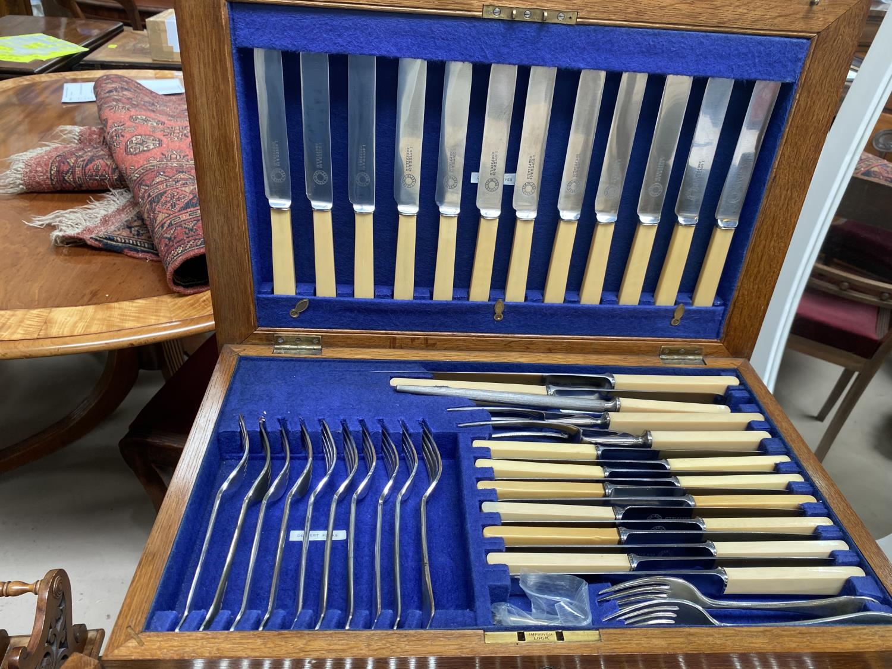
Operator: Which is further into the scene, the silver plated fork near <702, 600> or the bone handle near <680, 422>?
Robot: the bone handle
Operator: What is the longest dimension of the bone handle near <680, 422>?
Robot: approx. 13.6 centimeters
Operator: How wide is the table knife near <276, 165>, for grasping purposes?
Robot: approx. 2.2 centimeters
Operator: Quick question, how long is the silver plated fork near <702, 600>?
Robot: approx. 20.3 centimeters
